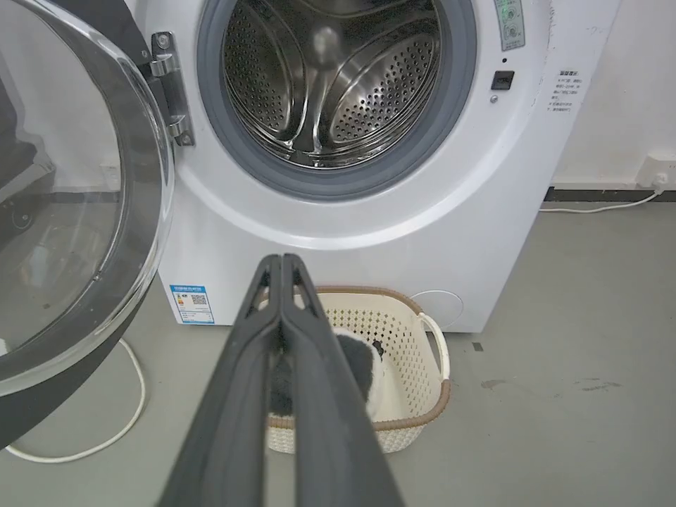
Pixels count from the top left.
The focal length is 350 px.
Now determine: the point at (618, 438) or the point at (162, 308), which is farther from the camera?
It's the point at (162, 308).
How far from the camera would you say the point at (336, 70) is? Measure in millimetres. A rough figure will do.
It's 722 millimeters away.
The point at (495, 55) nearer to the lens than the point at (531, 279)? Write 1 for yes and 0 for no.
1
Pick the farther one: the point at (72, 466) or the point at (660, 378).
The more distant is the point at (660, 378).
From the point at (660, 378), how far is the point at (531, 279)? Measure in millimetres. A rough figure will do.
Estimated: 287 millimeters.
